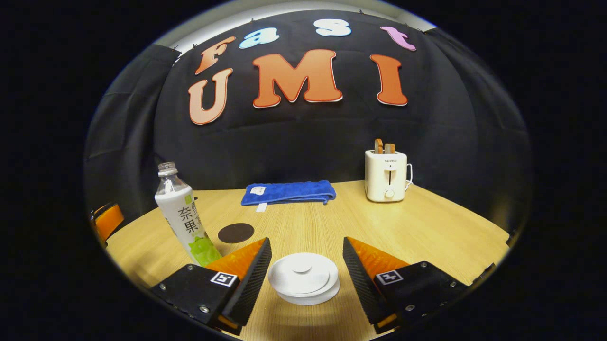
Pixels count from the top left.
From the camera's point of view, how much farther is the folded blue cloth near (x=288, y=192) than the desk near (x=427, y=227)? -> 31.0cm.
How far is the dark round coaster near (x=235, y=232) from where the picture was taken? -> 32.7cm.
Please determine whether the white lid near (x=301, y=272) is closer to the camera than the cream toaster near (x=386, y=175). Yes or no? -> Yes.
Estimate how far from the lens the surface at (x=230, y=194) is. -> 64.8cm.
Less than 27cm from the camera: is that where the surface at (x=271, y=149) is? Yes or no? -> No.
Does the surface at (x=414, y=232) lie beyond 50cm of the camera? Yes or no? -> No.
